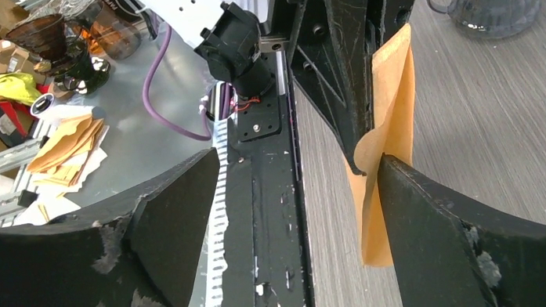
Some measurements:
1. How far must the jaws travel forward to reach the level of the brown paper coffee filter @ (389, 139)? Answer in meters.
Something like 0.010 m.
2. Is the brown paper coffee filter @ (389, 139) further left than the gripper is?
No.
